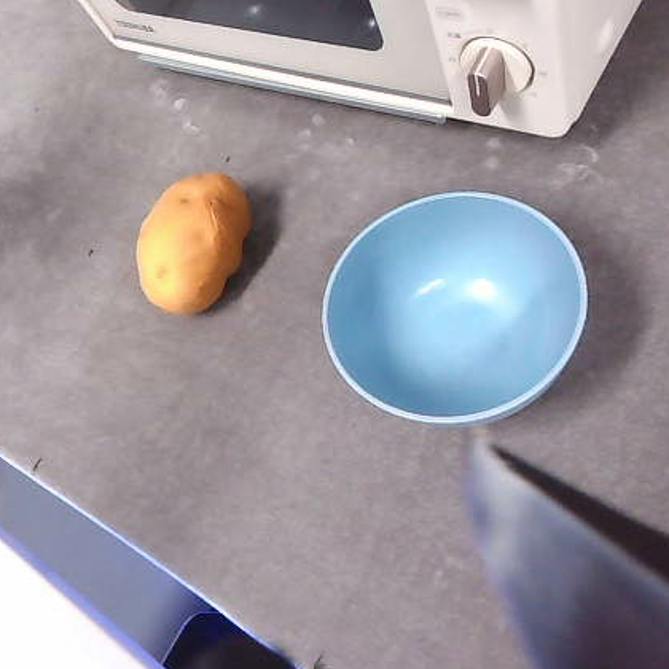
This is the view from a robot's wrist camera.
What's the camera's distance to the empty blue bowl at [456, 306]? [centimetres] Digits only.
39.4
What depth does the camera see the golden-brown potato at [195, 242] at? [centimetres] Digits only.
43.1
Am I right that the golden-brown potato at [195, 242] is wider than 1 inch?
Yes
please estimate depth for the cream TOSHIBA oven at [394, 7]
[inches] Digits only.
14.4
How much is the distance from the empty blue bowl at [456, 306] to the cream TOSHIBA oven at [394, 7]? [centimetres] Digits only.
15.9
